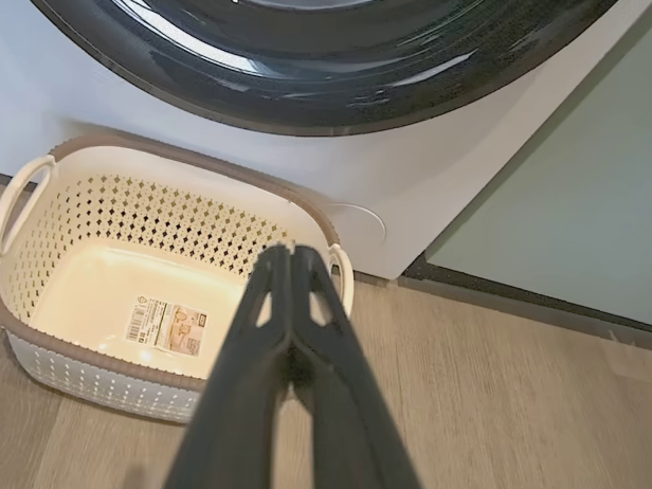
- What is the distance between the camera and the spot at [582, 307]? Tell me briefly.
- Maybe 76.3 centimeters.
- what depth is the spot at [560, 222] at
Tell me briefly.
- Looks like 58.6 centimeters.
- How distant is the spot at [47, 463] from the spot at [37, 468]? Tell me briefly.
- My estimate is 0.8 centimeters.
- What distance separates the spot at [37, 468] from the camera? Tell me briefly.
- It's 44.9 centimeters away.
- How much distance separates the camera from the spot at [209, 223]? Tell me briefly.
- It's about 57.5 centimeters away.
